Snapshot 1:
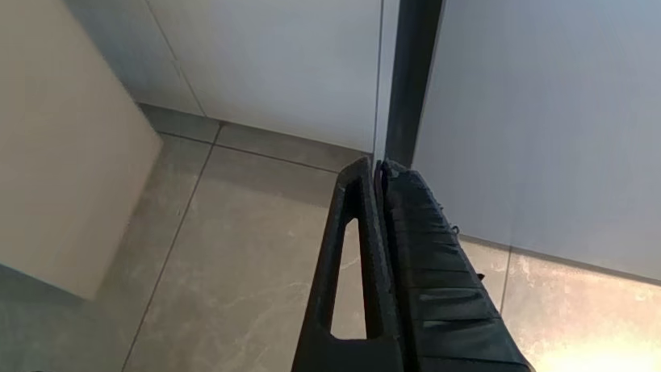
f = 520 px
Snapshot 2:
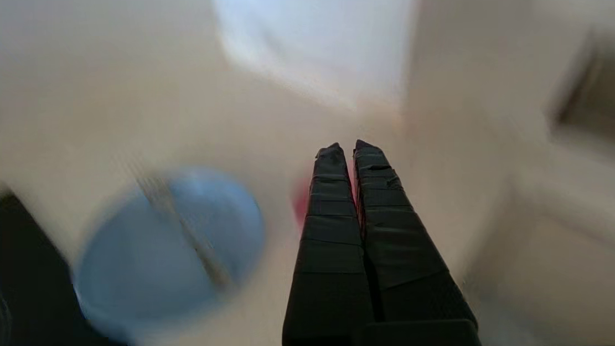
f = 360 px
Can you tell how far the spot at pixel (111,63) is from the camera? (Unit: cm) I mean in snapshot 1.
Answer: 85.4 cm
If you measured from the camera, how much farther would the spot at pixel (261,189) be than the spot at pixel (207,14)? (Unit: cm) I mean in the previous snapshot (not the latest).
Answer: 28.5 cm
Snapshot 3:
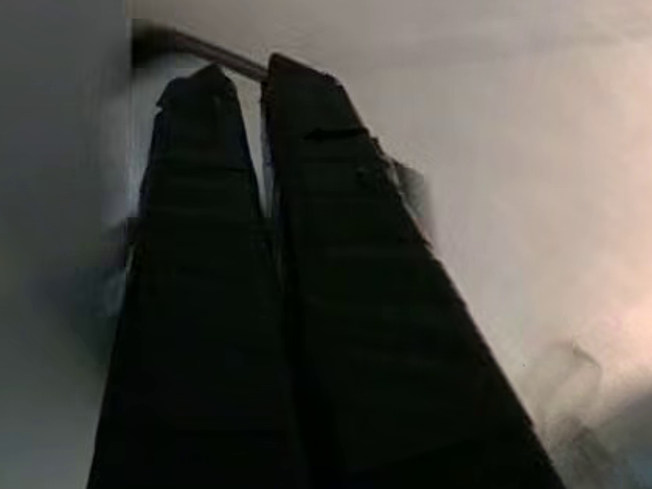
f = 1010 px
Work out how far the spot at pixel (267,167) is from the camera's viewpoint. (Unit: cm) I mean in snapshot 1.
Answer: 97.8 cm
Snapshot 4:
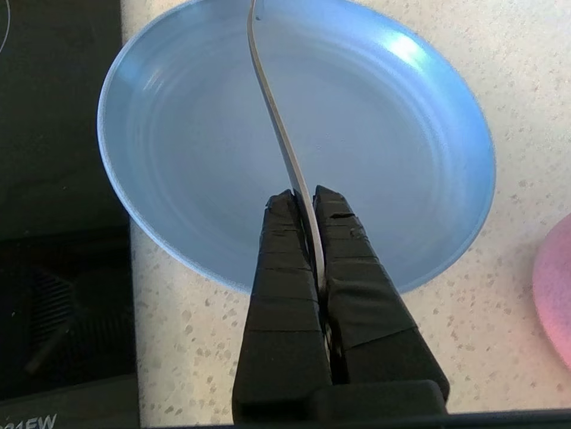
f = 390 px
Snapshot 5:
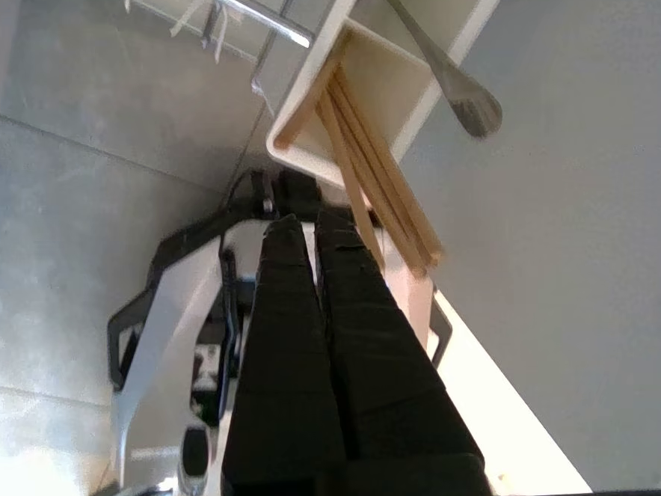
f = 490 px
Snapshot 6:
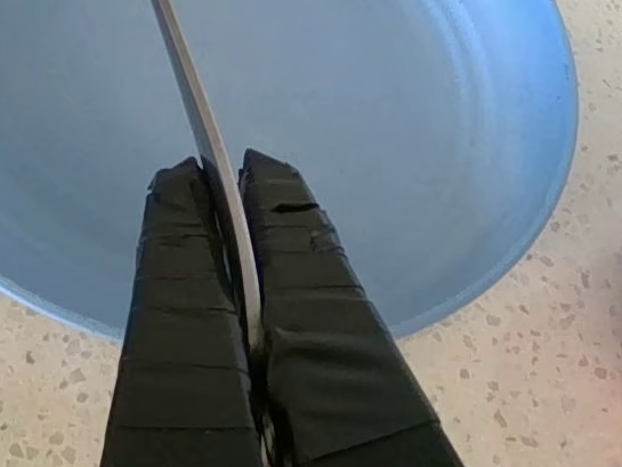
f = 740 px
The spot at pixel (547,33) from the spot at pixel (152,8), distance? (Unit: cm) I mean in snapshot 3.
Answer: 50.0 cm
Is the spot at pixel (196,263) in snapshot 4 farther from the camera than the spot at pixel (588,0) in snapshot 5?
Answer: No
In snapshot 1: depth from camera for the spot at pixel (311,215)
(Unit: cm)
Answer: 94.4 cm
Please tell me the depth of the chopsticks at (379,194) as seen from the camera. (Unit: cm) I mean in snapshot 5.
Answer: 26.6 cm
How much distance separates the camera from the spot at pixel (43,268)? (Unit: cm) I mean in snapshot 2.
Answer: 40.8 cm
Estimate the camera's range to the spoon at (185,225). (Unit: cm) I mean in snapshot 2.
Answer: 43.6 cm
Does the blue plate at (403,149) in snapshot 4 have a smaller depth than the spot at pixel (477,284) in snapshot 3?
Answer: Yes
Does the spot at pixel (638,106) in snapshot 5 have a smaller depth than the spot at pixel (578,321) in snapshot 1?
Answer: Yes
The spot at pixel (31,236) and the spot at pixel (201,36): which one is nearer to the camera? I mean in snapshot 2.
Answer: The spot at pixel (31,236)
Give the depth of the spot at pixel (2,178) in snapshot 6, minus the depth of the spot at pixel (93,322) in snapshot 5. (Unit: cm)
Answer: -80.2 cm
